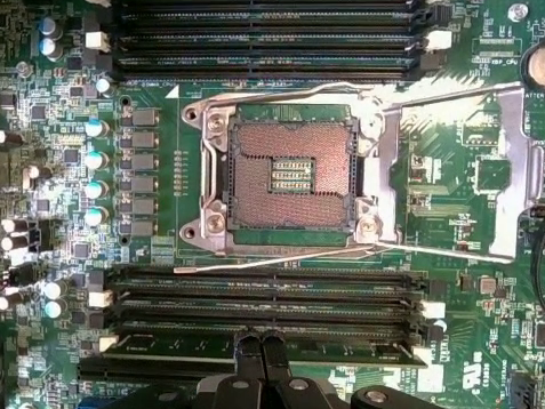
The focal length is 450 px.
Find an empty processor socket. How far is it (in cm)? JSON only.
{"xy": [290, 174], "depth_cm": 21.0}
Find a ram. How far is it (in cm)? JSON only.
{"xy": [206, 349], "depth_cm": 19.9}
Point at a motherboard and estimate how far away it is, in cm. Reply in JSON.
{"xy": [502, 281], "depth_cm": 20.6}
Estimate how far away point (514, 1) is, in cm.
19.8
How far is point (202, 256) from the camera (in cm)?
21.5
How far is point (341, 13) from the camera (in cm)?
20.2
